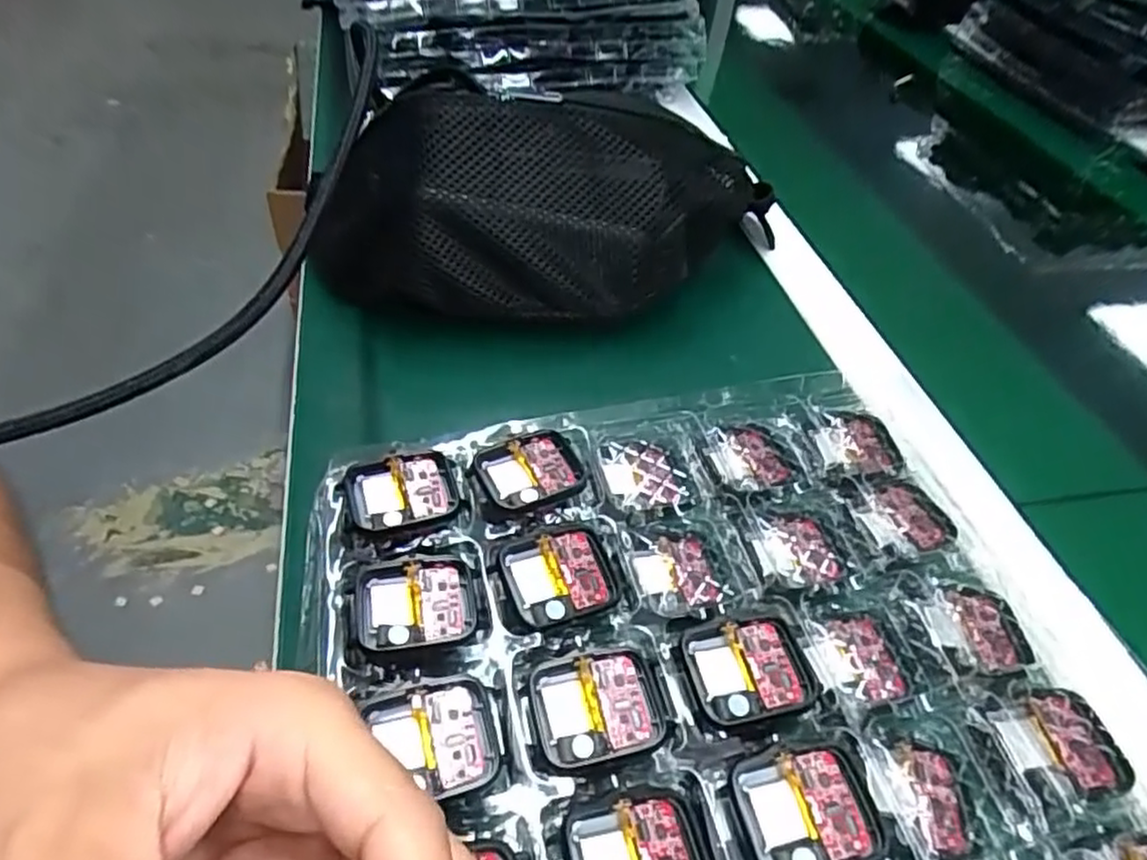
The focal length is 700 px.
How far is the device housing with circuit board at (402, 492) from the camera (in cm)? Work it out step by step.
Edges: (348, 505), (452, 479)
Real size ≈ 4.4 cm
Size in pixels = √((452 − 348)² + (505 − 479)²) = 107 px
Depth = focal length × real size / size in pixels = 700 × 4.4 / 107 = 28.8 cm
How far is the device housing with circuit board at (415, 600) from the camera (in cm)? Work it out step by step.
Edges: (355, 605), (474, 605)
Real size ≈ 4.5 cm
Size in pixels = 474 − 355 = 119 px
Depth = focal length × real size / size in pixels = 700 × 4.5 / 119 = 26.5 cm
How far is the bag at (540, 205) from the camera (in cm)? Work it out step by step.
Edges: (330, 199), (765, 219)
Real size ≈ 24.8 cm
Size in pixels = √((765 − 330)² + (219 − 199)²) = 435 px
Depth = focal length × real size / size in pixels = 700 × 24.8 / 435 = 39.9 cm
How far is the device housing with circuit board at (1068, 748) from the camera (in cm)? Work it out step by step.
Edges: (1028, 689), (1110, 810)
Real size ≈ 5.1 cm
Size in pixels = √((1110 − 1028)² + (810 − 689)²) = 146 px
Depth = focal length × real size / size in pixels = 700 × 5.1 / 146 = 24.5 cm
